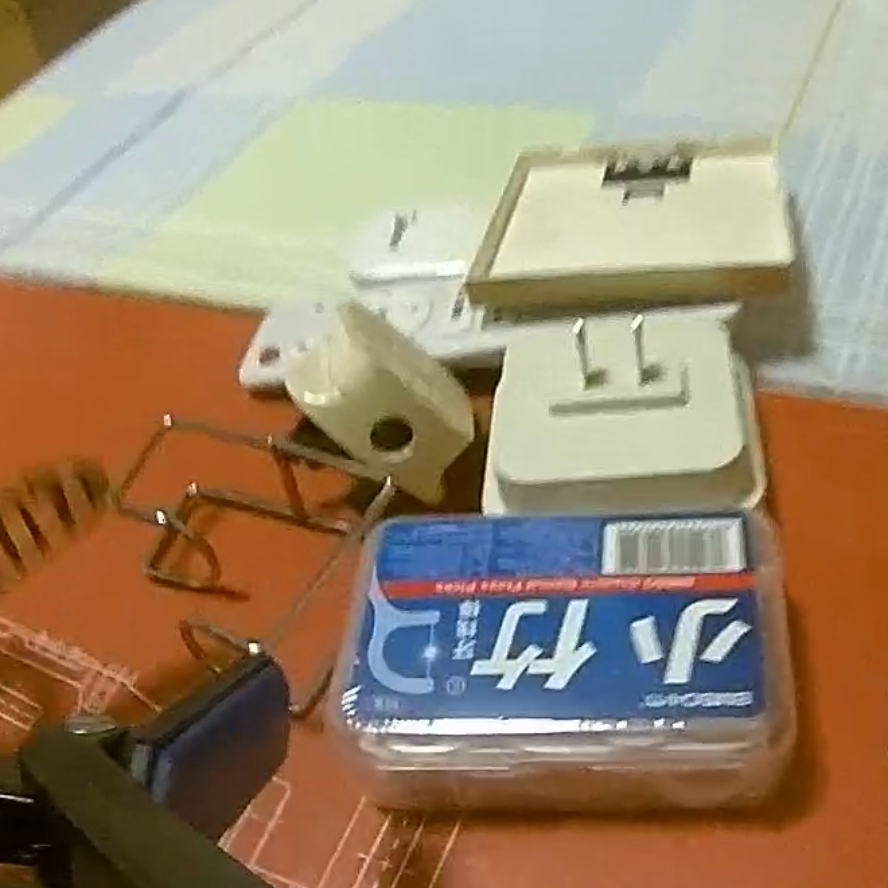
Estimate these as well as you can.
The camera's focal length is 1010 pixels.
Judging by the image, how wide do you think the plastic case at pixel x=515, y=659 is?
My estimate is 5.7 centimeters.
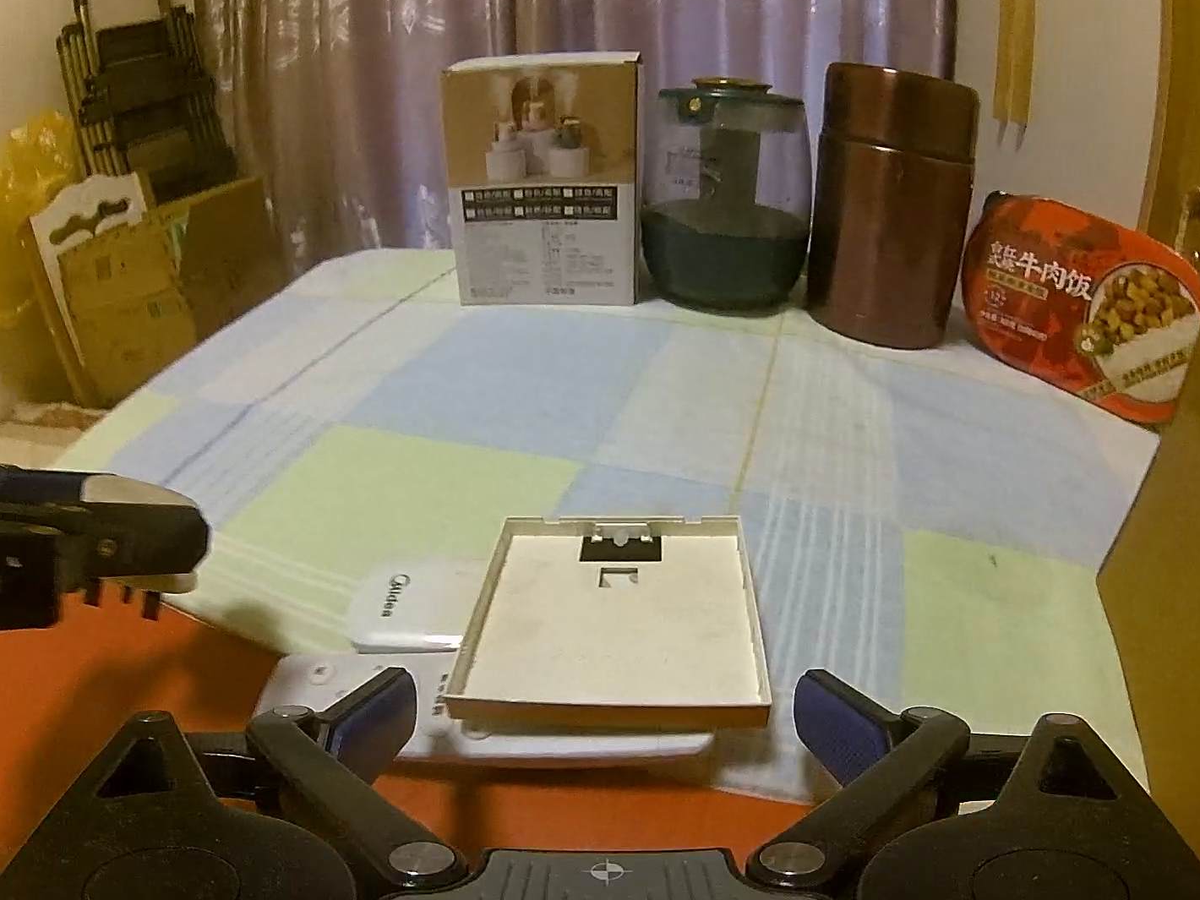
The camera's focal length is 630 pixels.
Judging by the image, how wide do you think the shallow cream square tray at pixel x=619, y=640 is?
My estimate is 8.7 centimeters.
